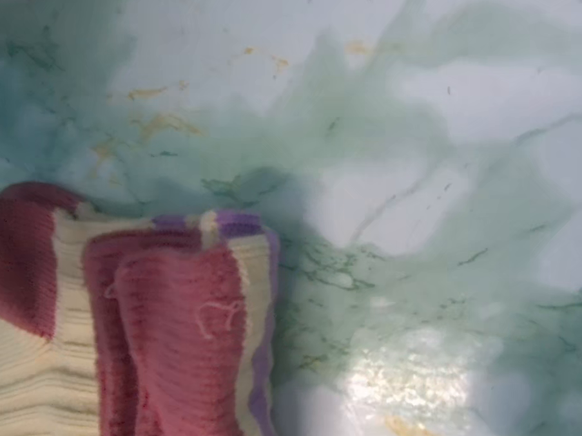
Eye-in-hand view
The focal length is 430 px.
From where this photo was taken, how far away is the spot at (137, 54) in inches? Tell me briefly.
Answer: Somewhere near 6.6 inches.
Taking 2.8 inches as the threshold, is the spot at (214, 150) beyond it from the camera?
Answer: yes
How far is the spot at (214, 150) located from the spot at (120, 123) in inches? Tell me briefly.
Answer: approx 1.7 inches
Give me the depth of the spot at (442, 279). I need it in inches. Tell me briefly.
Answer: It's roughly 4.2 inches from the lens.
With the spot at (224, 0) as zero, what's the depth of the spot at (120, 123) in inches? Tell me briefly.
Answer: The spot at (120, 123) sits 1.3 inches further back.
